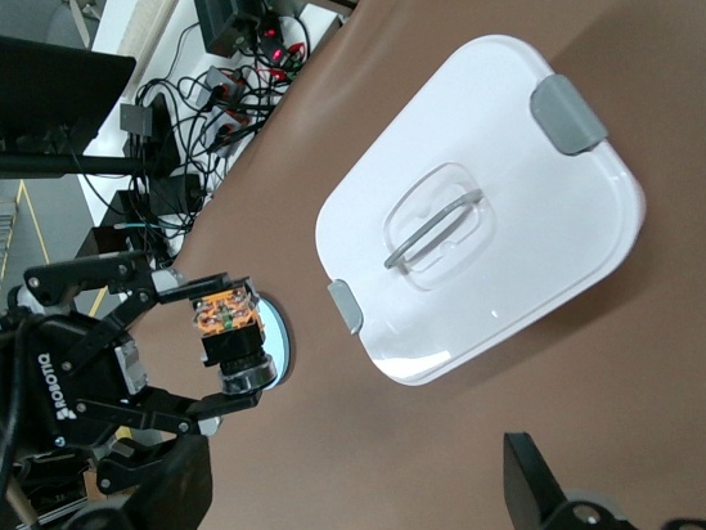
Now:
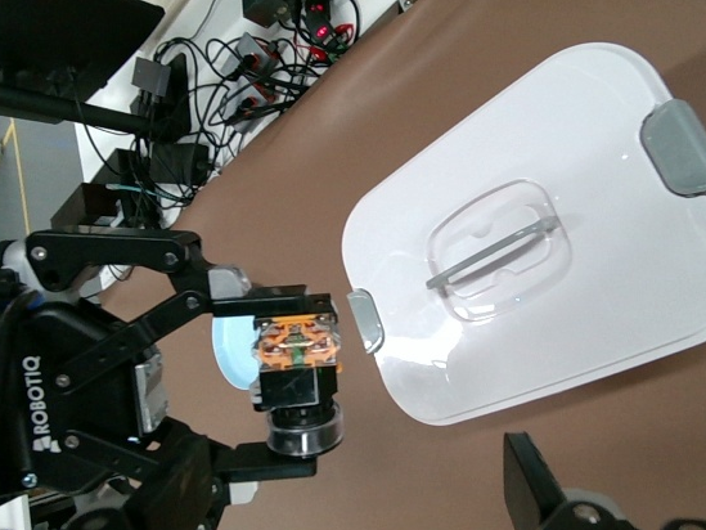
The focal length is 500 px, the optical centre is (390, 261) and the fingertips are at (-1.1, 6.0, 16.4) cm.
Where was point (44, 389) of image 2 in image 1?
[56, 375]
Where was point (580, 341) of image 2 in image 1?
[512, 292]
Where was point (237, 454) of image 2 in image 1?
[202, 403]
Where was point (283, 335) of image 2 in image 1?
[213, 308]
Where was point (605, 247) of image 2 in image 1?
[519, 209]
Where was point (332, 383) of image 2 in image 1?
[257, 338]
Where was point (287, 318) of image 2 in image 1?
[212, 296]
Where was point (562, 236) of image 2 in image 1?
[487, 205]
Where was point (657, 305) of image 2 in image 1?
[565, 251]
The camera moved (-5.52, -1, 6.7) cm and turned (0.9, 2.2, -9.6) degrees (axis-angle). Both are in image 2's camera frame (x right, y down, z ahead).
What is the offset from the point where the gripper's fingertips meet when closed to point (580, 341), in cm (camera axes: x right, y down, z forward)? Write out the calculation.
Match in image 1: (512, 292)
Lens distortion: small
Corrected for the turn = (512, 292) rotated by (-0.9, -2.2, 9.6) degrees = (485, 318)
Parallax in x = 485 − 580 = -95 px
Pixels from centre = 485 − 390 = 95 px
Depth = (focal length × move right − pixels from centre × move ahead) ÷ parallax = (500 × (-5.52) − 95 × 6.7) ÷ (-95) = (-2760 − 636.5) ÷ (-95) = -3396.5 ÷ (-95) = 35.8 cm
Right of the camera = (x − centre x) × depth ÷ focal length = (580 − 390) × 35.8 ÷ 500 = 13.6 cm
Down from the camera = (y − centre y) × depth ÷ focal length = (341 − 261) × 35.8 ÷ 500 = 5.7 cm
Offset = (right, down, depth) − fingertips = (13.6, 5.7, 35.8) − (-1.1, 6.0, 16.4) = (14.7, -0.3, 19.4) cm
Between the fingers? no
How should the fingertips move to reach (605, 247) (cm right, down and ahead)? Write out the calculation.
Match in image 1: (519, 209)
Lens distortion: small
Corrected for the turn = (519, 209) rotated by (-0.9, -2.2, 9.6) degrees = (505, 238)
Parallax in x = 505 − 605 = -100 px
Pixels from centre = 505 − 390 = 115 px
Depth = (focal length × move right − pixels from centre × move ahead) ÷ parallax = (500 × (-5.52) − 115 × 6.7) ÷ (-100) = (-2760 − 770.5) ÷ (-100) = -3530.5 ÷ (-100) = 35.3 cm
Right of the camera = (x − centre x) × depth ÷ focal length = (605 − 390) × 35.3 ÷ 500 = 15.2 cm
Down from the camera = (y − centre y) × depth ÷ focal length = (247 − 261) × 35.3 ÷ 500 = -1.0 cm
Offset = (right, down, depth) − fingertips = (15.2, -1.0, 35.3) − (-1.1, 6.0, 16.4) = (16.3, -7.0, 18.9) cm
Between the fingers? no
